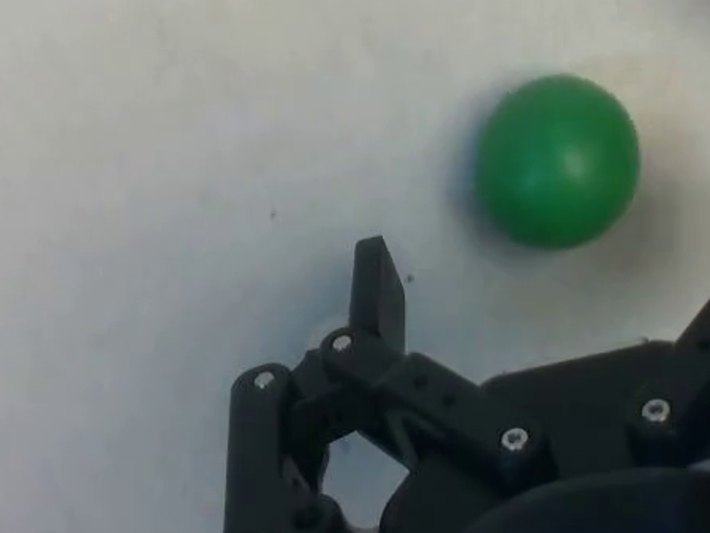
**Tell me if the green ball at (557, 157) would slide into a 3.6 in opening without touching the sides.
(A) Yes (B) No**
A

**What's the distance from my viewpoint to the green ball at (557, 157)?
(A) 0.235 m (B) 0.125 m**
A

